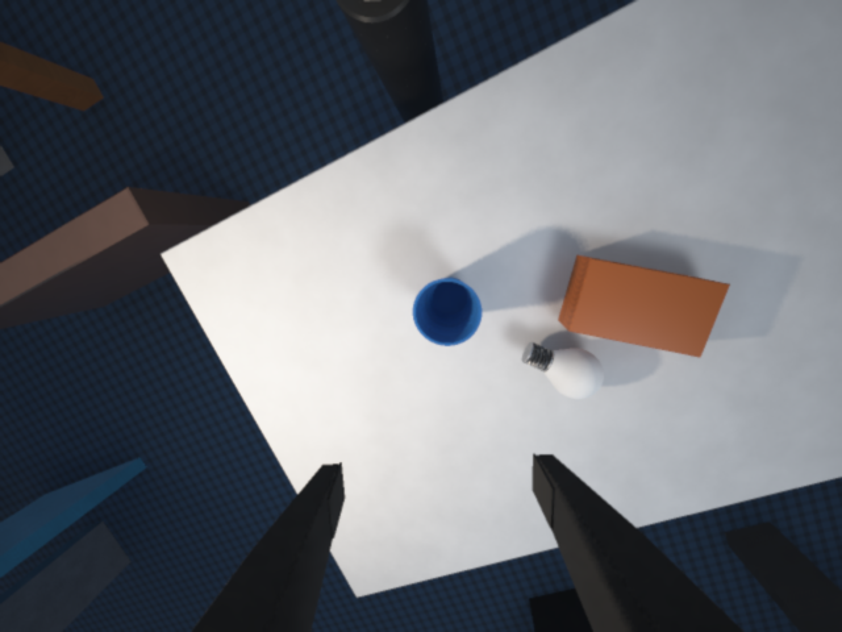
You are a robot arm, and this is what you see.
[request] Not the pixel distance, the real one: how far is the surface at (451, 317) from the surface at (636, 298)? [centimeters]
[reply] 18.6
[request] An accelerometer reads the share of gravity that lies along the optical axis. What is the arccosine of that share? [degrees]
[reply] 15
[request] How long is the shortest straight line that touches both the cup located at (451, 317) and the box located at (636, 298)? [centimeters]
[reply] 9.7
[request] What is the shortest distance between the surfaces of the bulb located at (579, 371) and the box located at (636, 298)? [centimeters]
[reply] 2.1
